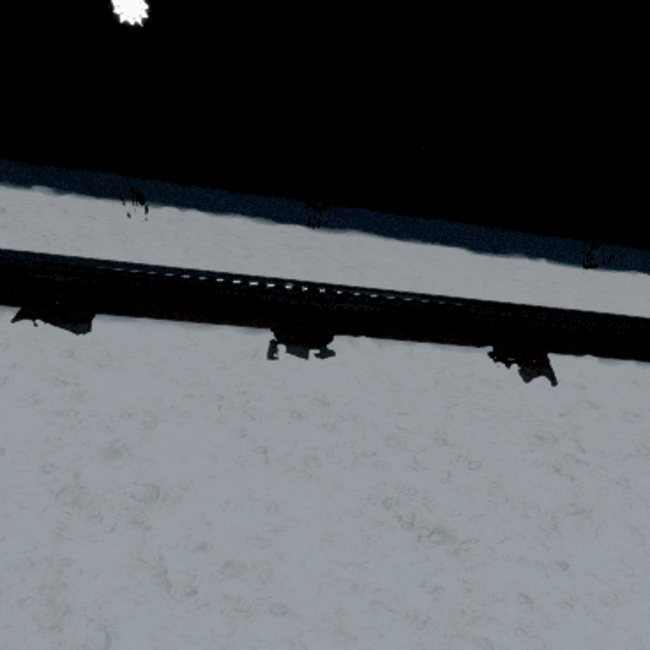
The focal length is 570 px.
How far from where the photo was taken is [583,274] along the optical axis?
3442 mm

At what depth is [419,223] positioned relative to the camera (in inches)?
158

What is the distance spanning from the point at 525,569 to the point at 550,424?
71 cm

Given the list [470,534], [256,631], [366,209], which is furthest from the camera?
[366,209]

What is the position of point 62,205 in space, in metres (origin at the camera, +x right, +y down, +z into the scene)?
(-1.39, -0.64, 3.31)

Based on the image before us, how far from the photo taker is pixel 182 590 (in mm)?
1435

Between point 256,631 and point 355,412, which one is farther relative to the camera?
point 355,412

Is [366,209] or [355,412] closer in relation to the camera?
[355,412]

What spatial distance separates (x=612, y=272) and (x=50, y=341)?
330 cm

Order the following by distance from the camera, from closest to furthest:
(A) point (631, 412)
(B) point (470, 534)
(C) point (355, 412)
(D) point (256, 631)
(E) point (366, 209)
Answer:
1. (D) point (256, 631)
2. (B) point (470, 534)
3. (C) point (355, 412)
4. (A) point (631, 412)
5. (E) point (366, 209)

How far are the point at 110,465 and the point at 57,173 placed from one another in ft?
9.14

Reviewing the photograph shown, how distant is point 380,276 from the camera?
296 cm

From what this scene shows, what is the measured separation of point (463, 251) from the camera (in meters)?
3.58

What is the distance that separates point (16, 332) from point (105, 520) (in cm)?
94

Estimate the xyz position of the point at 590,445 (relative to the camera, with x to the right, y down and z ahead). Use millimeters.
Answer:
(1027, 467, 2045)

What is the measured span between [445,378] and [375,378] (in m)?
0.31

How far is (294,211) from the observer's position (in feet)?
12.9

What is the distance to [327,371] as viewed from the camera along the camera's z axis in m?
2.25

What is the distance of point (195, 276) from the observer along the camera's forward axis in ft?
7.69

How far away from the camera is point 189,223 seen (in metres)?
3.33

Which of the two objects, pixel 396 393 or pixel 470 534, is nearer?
pixel 470 534

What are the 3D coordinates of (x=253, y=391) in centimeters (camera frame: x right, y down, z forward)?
(-25, 24, 212)

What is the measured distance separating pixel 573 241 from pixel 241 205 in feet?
8.02
